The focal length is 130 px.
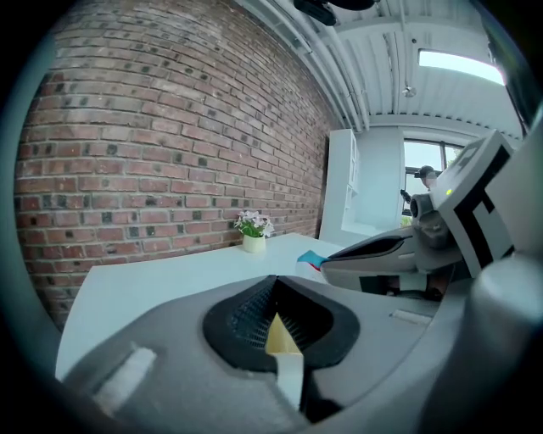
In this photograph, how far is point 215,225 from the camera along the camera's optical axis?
0.576m

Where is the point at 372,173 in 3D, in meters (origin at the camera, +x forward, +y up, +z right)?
(1.874, 0.735, 1.745)

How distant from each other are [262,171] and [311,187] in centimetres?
67.9

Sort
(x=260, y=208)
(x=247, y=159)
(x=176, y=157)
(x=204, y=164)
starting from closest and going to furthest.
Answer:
1. (x=176, y=157)
2. (x=204, y=164)
3. (x=247, y=159)
4. (x=260, y=208)

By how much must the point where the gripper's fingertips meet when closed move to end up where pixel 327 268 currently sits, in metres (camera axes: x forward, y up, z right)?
(0.015, -0.004, 0.051)

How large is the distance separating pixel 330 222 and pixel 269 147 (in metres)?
1.047

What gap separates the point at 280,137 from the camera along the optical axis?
0.796 metres

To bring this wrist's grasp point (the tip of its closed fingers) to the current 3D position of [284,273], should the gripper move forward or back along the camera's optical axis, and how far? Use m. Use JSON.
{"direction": "forward", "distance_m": 0.347}

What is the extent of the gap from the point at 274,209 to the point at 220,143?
52.7 centimetres

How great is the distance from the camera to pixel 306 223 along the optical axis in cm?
128.8

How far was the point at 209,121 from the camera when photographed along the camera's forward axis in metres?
0.454

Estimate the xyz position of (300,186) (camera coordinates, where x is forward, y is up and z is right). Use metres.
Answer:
(1.086, 0.252, 0.241)

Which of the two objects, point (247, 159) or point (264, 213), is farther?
point (264, 213)

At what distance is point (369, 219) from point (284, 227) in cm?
182.1

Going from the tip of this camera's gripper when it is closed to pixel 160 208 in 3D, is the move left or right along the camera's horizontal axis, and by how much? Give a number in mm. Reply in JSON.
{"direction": "left", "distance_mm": 431}

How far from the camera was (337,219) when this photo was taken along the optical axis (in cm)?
131.3

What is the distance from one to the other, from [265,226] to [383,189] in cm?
230.8

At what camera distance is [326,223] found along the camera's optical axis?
1400 millimetres

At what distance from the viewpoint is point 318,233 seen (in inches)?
62.69

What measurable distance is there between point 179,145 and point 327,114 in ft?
5.848

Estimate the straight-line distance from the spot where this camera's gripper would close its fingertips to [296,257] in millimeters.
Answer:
533

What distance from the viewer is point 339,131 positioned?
122.3cm

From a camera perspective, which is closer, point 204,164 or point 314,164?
point 204,164

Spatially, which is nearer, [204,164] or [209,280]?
[209,280]

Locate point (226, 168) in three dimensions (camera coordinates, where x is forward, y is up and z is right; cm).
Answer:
(56.7, 22.1, -22.2)

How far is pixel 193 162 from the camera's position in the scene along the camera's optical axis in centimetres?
45.4

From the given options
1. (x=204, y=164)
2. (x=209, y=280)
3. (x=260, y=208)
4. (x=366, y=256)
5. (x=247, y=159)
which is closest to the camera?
(x=366, y=256)
